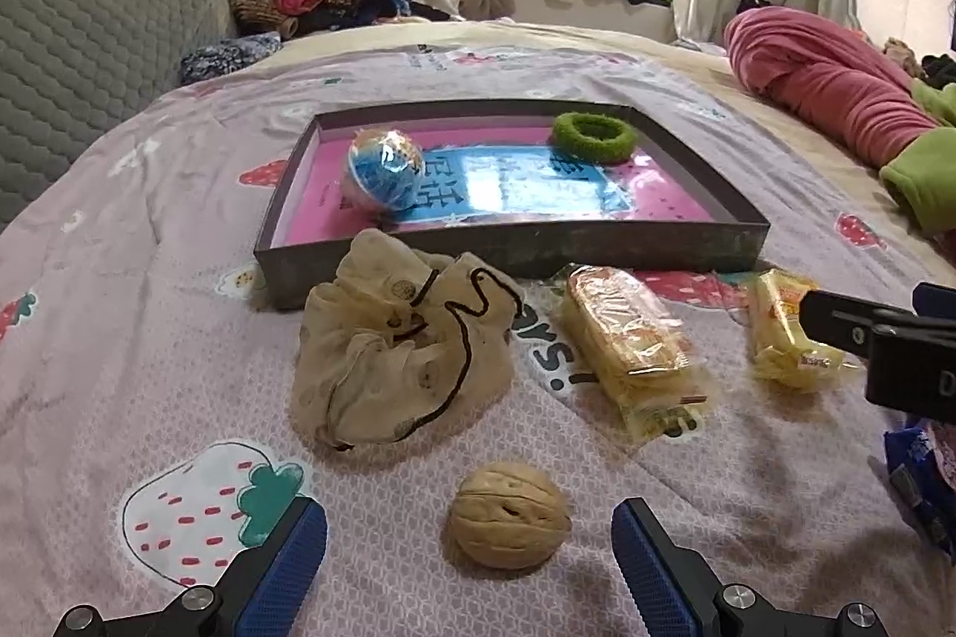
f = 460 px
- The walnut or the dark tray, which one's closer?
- the walnut
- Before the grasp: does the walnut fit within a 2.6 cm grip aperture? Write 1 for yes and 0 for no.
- 0
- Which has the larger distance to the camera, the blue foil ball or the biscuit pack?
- the blue foil ball
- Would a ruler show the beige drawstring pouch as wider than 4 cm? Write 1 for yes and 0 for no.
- 1
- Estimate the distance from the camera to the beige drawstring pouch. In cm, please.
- 15.5 cm
